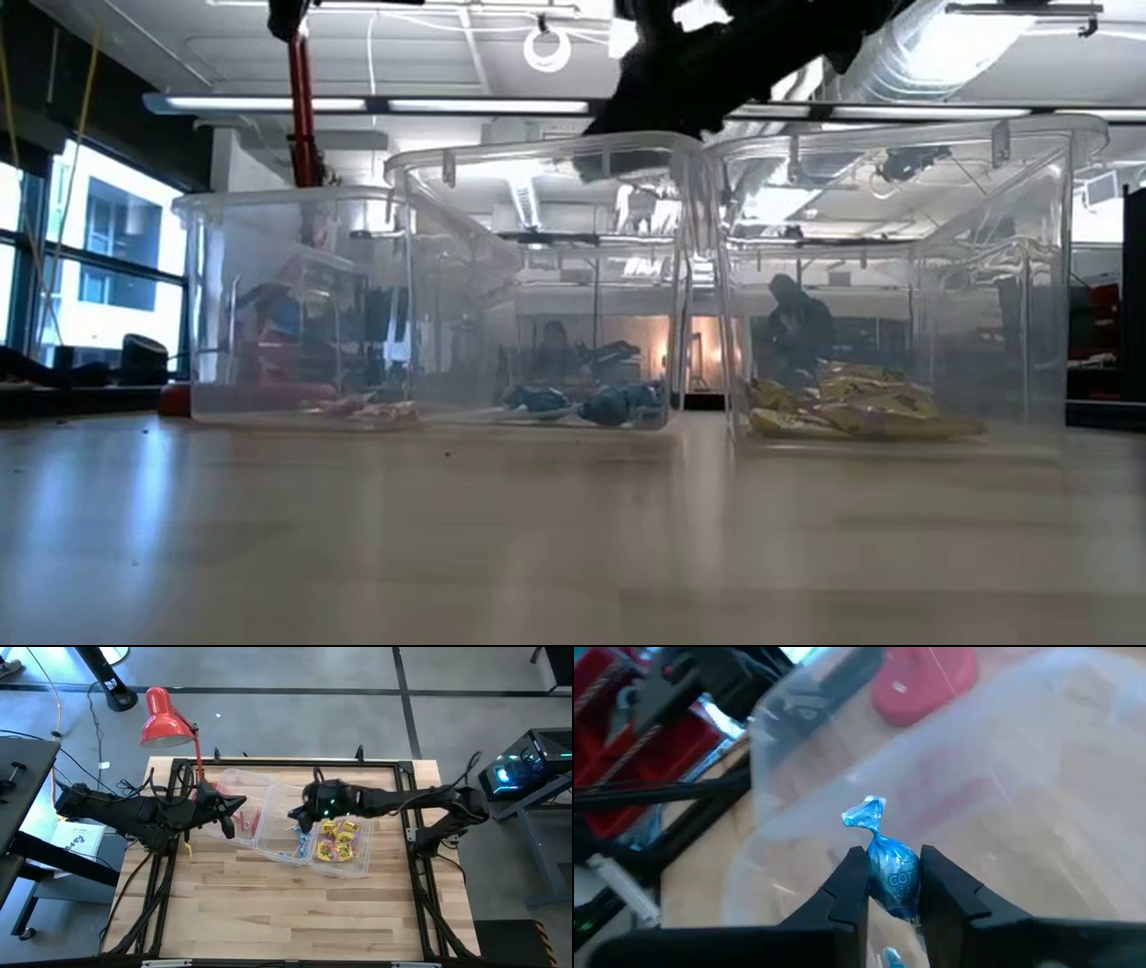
Of the point at (x=1030, y=950) and the point at (x=873, y=961), which has the smaller depth? point at (x=1030, y=950)
Depth-wise, the blue-wrapped candy at (x=892, y=873) or the point at (x=1124, y=701): which comes first? blue-wrapped candy at (x=892, y=873)
For my depth test, please say which of the point at (x=1057, y=896) and the point at (x=1046, y=700) is the farther object. point at (x=1046, y=700)
Checking: how far is the point at (x=810, y=806) from my camera right now (centimetres)? Leave out the unit. 45.1
At what distance from the camera does the point at (x=1045, y=745) appear (centimetres)? Leave out the unit. 30.5
How far is the point at (x=873, y=961) away from the blue-wrapped candy at (x=892, y=873) (centimetres)? Leave out the unit. 24.4
distance the point at (x=1045, y=745) and the point at (x=1046, y=700)
In centimetres, please. Leave out the unit. 5.9
